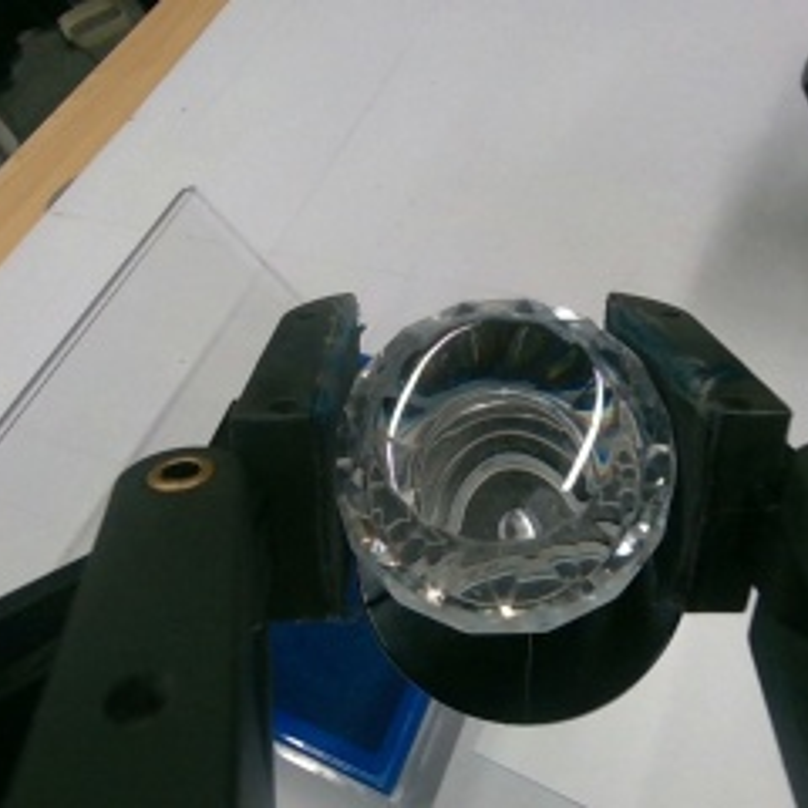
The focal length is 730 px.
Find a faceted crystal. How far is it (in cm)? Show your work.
Position in the image: (506, 473)
Opposite edges: (506, 301), (506, 631)
Span in the image = 631 - 301 = 330 px
Actual span ≈ 4.3 cm
Distance = focal length × actual span / span in the image = 730 × 4.3 / 330 = 9.5 cm
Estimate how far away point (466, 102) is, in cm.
37.6
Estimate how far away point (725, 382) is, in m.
0.088
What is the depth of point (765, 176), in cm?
31.0
